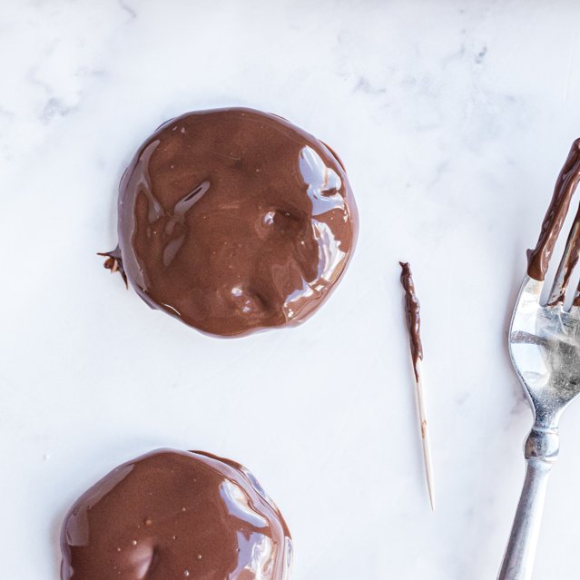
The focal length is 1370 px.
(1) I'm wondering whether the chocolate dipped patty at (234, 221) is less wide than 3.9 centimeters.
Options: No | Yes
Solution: No
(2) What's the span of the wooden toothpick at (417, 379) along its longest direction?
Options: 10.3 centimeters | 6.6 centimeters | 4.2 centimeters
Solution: 6.6 centimeters
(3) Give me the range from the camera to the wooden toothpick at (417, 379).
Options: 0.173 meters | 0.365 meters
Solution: 0.365 meters
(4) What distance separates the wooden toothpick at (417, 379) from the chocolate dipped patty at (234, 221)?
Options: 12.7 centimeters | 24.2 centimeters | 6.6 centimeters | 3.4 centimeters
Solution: 6.6 centimeters
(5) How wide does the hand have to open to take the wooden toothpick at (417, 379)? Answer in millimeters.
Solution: 2 millimeters.
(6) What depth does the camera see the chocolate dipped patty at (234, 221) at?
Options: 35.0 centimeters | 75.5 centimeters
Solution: 35.0 centimeters
